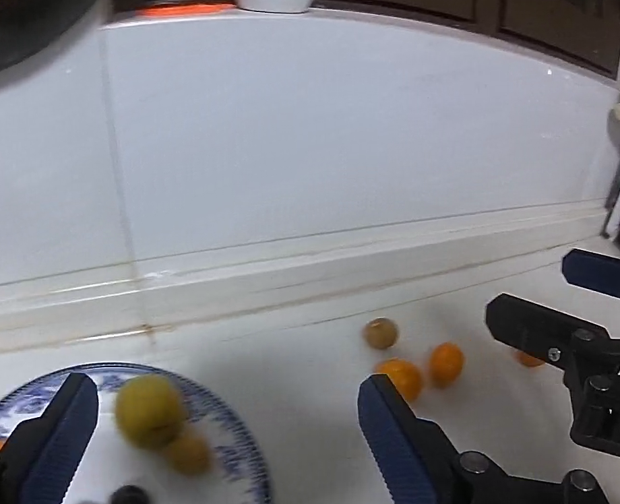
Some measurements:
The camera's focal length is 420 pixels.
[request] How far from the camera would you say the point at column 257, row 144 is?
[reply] 293 millimetres
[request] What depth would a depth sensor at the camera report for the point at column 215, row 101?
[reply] 262 millimetres
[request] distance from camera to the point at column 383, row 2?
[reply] 332 millimetres
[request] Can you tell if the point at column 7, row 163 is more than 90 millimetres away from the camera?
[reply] Yes
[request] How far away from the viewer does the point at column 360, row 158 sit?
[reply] 336 millimetres
